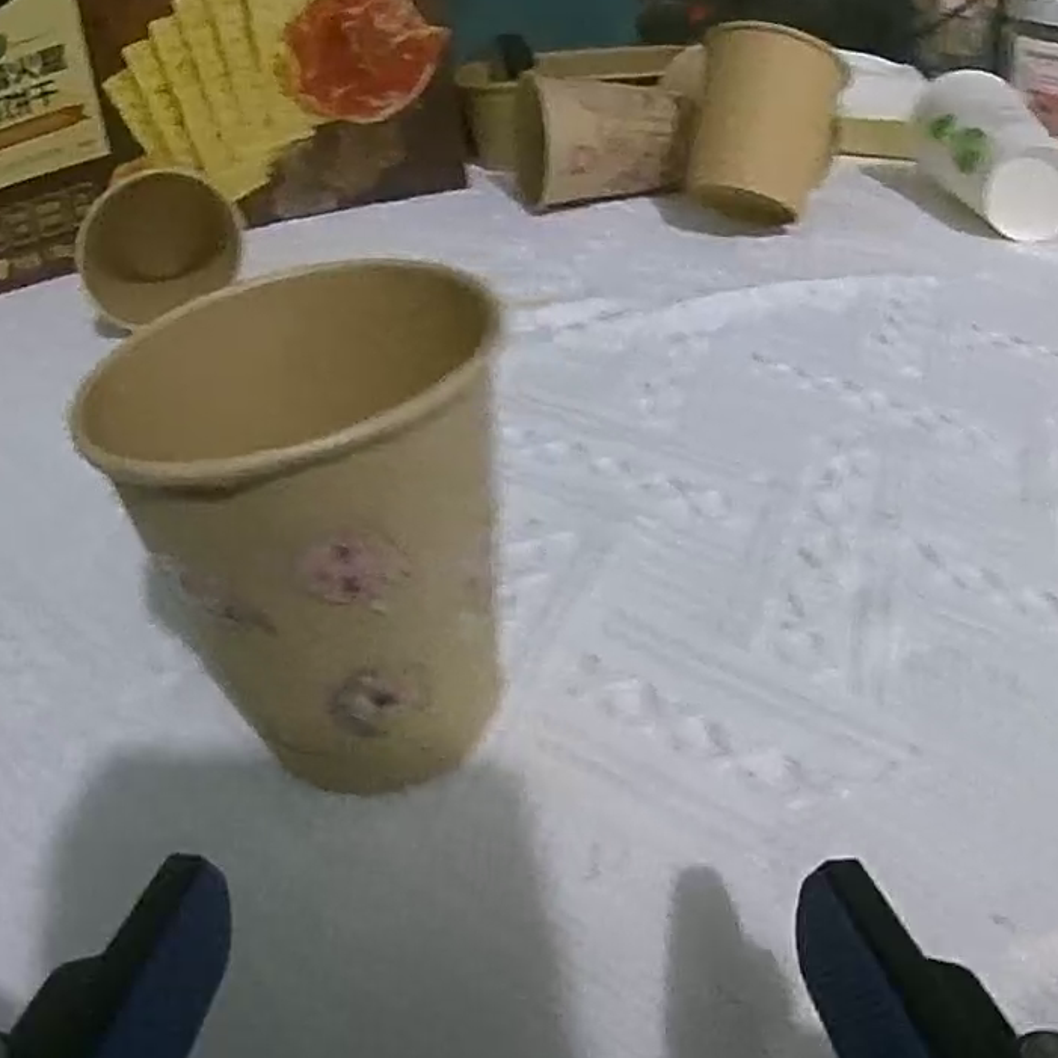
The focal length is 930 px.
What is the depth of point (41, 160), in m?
0.432
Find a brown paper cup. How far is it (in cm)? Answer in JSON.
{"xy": [329, 530], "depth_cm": 13.1}
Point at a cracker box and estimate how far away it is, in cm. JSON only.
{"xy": [162, 49], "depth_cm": 40.6}
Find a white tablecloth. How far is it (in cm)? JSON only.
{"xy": [873, 575], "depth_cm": 21.2}
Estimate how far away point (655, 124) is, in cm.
40.9
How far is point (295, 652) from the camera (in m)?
0.150
